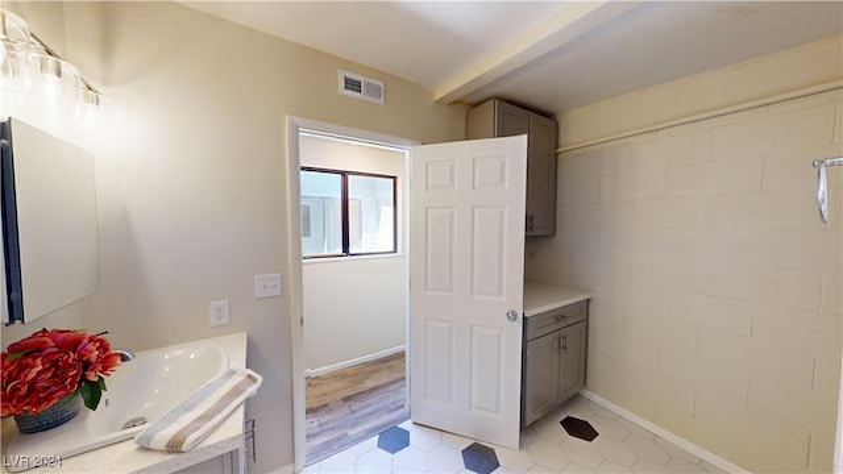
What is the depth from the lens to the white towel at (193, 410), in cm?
83.0
